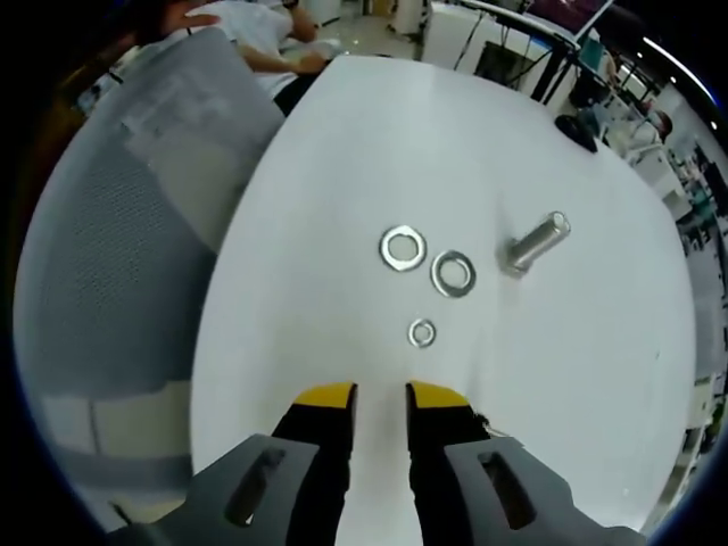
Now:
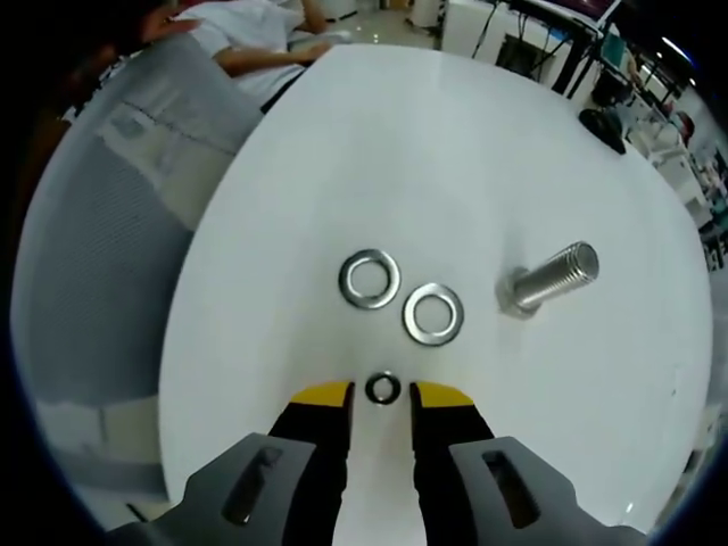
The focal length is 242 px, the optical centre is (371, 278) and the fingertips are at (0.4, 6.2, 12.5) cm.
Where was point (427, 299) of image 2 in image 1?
[447, 262]
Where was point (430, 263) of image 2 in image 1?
[443, 236]
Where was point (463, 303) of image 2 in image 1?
[473, 265]
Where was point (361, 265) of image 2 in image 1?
[394, 238]
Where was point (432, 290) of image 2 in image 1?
[451, 255]
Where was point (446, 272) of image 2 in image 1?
[456, 243]
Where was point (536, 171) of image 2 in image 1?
[518, 167]
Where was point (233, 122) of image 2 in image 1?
[257, 122]
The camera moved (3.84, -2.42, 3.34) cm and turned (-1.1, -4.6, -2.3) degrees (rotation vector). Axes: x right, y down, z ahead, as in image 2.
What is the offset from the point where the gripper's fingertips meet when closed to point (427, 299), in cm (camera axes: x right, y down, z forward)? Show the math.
In image 1: (447, 262)
Lens distortion: small
Without the rotation = (447, 262) rotated by (1.1, 4.6, 2.3) degrees = (470, 260)
Disparity in x = 470 - 427 = 43 px
Pixels from centre = 470 - 371 = 99 px
Depth = (focal length × move right - pixels from centre × move ahead) / disparity = (242 × 3.84 - 99 × 3.34) / 43 = (929.28 - 330.66) / 43 = 598.62 / 43 = 13.9 cm
Right of the camera = (x - centre x) × depth / focal length = (427 - 371) × 13.9 / 242 = 3.2 cm
Down from the camera = (y - centre y) × depth / focal length = (299 - 278) × 13.9 / 242 = 1.2 cm
Offset = (right, down, depth) - fingertips = (3.2, 1.2, 13.9) - (0.4, 6.2, 12.5) = (2.8, -5.0, 1.4) cm
Between the fingers? no
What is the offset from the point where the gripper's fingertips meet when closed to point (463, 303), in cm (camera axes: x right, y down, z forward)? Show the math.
In image 1: (473, 265)
Lens distortion: small
Without the rotation = (473, 265) rotated by (1.1, 4.6, 2.3) degrees = (497, 264)
Disparity in y = 264 - 303 = -39 px
Pixels from centre = 264 - 278 = -14 px
Depth = (focal length × move down - pixels from centre × move ahead) / disparity = (242 × (-2.42) - (-14) × 3.34) / (-39) = (-585.64 - (-46.76)) / (-39) = -538.88 / (-39) = 13.8 cm
Right of the camera ≈ 5.5 cm
Down from the camera ≈ 1.5 cm
Offset = (right, down, depth) - fingertips = (5.5, 1.5, 13.8) - (0.4, 6.2, 12.5) = (5.1, -4.7, 1.3) cm
Between the fingers? no
